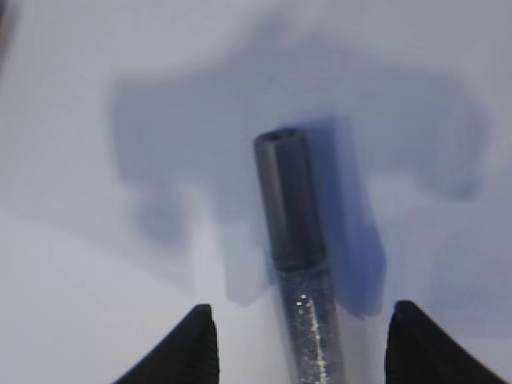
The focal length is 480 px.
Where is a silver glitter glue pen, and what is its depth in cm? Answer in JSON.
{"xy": [280, 150], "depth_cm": 10.6}
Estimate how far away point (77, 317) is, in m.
0.150
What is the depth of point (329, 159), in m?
0.116
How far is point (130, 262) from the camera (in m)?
0.138
